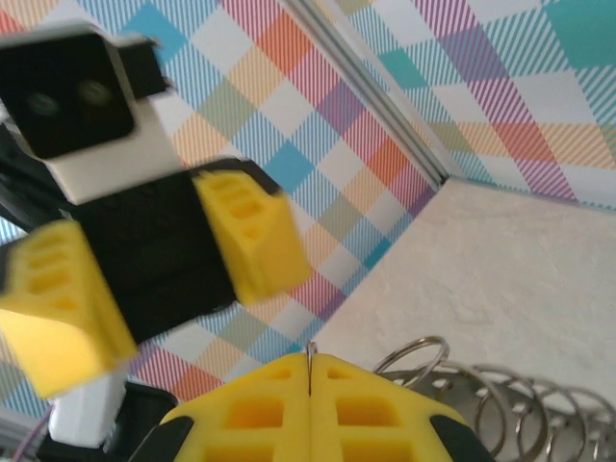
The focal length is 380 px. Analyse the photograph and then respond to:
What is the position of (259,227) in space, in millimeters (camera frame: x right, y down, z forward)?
(-14, -1, 117)

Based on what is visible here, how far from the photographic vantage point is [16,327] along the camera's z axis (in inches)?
3.81

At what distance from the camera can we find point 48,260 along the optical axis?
0.12m

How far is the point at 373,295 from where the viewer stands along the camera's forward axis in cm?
82.4

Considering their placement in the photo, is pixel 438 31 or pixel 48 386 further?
pixel 438 31

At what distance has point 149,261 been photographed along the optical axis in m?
0.17

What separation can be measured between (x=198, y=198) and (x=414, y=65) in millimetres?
609

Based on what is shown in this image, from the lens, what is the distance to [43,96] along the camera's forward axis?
0.13m

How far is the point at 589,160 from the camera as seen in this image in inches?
21.22

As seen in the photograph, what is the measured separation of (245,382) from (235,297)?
0.359ft

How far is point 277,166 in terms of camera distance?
2.650 feet

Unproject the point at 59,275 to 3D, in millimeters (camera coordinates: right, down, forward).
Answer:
(-72, 13, 110)

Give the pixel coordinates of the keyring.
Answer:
(481, 399)

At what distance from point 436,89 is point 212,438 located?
2.359 ft

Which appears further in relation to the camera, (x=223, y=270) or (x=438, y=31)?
(x=438, y=31)

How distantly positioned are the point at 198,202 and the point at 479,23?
0.48 m

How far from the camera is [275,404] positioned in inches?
2.77

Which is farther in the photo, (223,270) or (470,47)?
(470,47)
